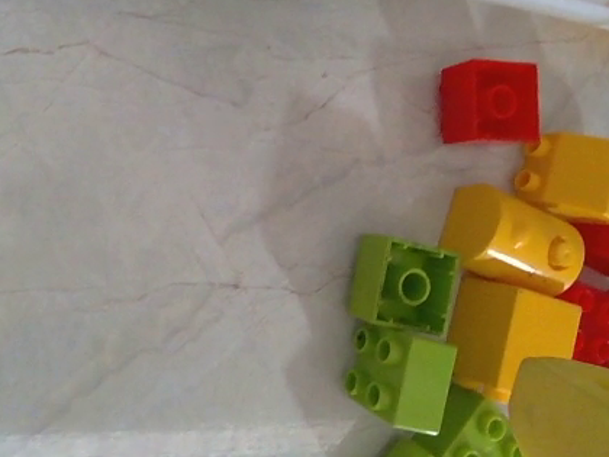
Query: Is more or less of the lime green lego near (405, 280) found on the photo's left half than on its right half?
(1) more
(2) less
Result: 2
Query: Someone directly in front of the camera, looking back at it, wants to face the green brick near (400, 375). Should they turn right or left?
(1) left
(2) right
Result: 1
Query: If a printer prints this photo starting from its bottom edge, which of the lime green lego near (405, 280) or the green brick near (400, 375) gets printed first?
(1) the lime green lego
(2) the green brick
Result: 2
